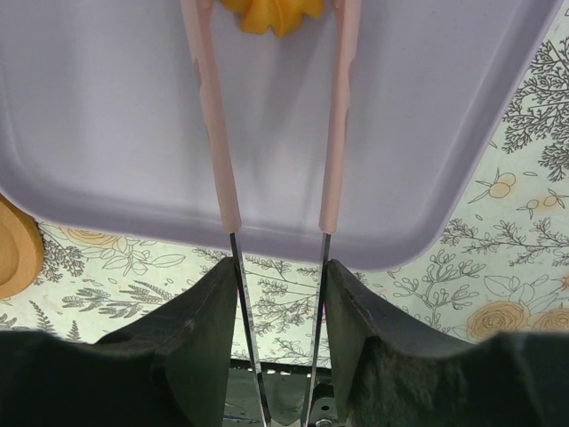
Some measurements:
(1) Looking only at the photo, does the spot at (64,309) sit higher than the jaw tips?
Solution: No.
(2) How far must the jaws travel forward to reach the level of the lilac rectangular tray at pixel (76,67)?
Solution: 7.1 centimetres forward.
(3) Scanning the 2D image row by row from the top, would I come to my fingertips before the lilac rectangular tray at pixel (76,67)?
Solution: No.
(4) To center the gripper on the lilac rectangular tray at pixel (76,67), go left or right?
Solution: It's left for the lilac rectangular tray at pixel (76,67).
